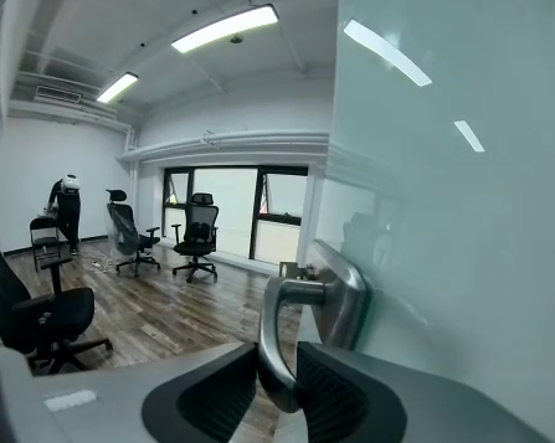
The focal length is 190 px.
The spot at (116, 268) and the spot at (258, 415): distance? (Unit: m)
approx 2.71 m

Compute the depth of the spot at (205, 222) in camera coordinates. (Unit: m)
I'd say 2.70 m.

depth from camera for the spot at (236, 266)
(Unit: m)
About 3.07 m.

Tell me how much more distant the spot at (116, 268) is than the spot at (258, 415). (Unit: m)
Depth difference is 1.44 m.

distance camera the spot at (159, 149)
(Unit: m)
I'd estimate 3.01 m.

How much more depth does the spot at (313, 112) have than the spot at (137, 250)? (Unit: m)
I'd say 0.34 m.

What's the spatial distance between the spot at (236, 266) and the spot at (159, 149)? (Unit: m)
Looks like 2.52 m.

